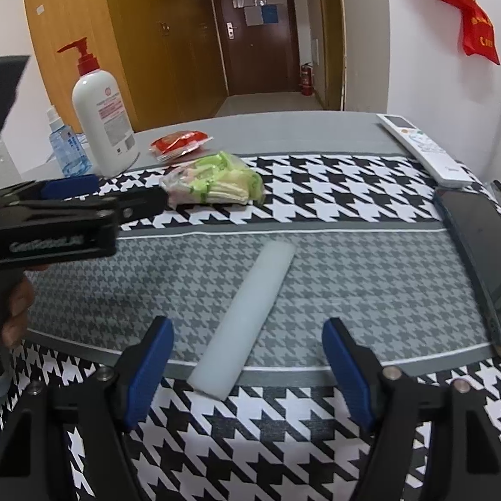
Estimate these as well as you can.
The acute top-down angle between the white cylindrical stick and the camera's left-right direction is 65 deg.
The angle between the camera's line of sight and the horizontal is 47 deg.
